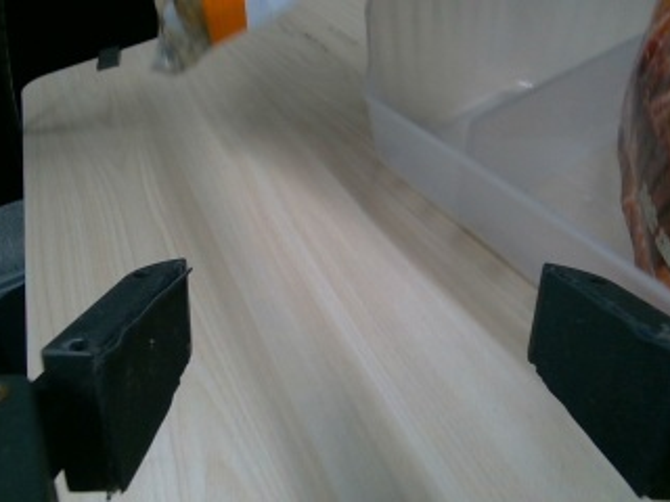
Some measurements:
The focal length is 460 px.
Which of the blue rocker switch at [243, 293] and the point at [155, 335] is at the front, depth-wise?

Not in the image.

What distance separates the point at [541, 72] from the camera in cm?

30.4

